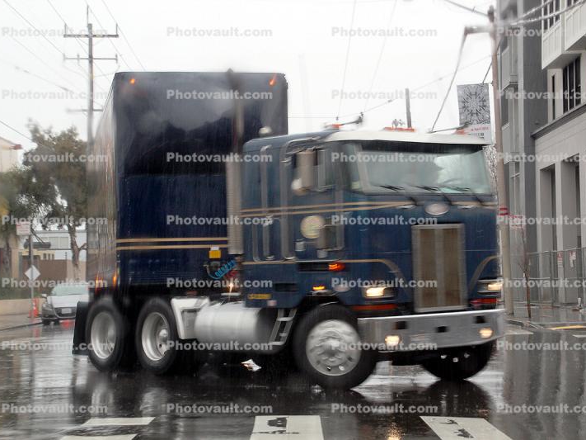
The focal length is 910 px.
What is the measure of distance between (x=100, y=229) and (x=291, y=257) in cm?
517

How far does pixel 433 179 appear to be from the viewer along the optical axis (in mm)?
11453

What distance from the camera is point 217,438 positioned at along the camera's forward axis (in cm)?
837

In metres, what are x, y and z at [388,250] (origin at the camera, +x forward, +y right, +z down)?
(11.08, 1.16, 0.37)

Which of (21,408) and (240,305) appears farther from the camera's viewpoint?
(240,305)

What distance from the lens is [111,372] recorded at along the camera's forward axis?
1444cm

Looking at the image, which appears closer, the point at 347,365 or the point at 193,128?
the point at 347,365

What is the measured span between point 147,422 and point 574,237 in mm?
28211

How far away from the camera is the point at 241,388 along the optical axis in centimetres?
1215

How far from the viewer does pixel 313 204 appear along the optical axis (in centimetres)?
1134

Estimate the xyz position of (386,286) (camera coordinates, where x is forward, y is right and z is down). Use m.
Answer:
(11.02, 1.13, 0.80)

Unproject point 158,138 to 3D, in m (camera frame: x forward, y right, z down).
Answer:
(13.45, -1.97, -1.20)

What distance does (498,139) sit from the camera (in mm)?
26201

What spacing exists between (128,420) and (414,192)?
4.34 m

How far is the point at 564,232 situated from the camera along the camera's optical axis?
3492cm

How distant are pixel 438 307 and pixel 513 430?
9.42ft

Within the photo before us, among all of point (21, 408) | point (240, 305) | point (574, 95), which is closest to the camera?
point (21, 408)

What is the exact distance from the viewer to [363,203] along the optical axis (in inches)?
432

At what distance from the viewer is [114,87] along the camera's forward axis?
44.0ft

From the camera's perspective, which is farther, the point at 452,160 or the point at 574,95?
the point at 574,95

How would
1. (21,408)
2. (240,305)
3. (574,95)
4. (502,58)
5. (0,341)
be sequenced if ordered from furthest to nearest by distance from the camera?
(502,58), (574,95), (0,341), (240,305), (21,408)

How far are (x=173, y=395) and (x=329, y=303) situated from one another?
2304mm

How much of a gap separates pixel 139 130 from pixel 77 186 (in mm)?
29123
